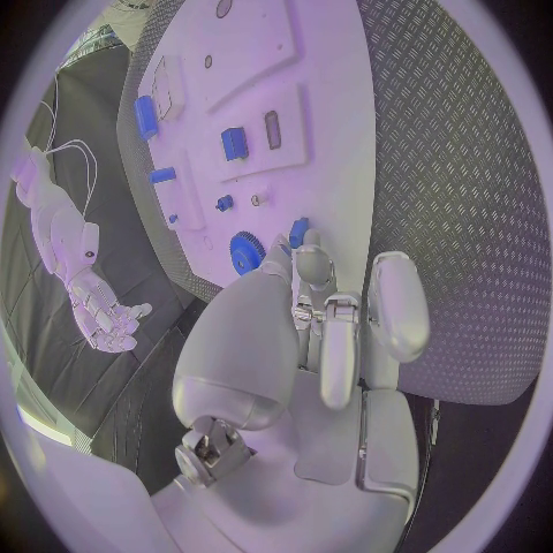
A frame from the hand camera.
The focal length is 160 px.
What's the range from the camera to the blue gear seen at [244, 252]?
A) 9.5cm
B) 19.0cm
B
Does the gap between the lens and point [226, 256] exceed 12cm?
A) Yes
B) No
A
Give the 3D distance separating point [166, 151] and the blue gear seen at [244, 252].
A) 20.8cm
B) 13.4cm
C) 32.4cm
A
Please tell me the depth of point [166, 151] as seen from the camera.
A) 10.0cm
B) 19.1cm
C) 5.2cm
B
